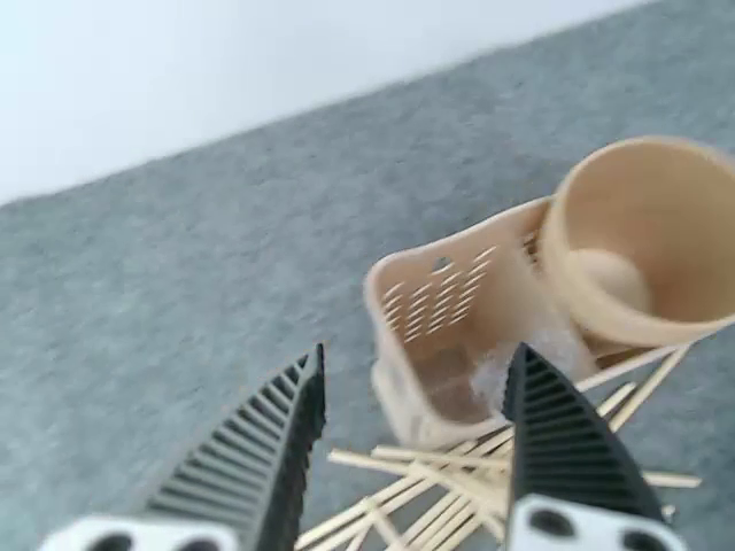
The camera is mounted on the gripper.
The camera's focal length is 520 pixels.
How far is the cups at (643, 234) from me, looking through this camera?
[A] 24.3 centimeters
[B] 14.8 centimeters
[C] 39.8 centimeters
A
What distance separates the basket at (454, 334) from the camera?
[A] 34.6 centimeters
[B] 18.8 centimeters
A
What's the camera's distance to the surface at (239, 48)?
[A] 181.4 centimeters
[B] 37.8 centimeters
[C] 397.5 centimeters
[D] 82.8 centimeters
B
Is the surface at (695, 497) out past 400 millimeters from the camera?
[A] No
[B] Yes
A
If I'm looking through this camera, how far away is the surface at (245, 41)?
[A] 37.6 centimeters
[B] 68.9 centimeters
A
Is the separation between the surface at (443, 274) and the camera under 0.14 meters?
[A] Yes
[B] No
B
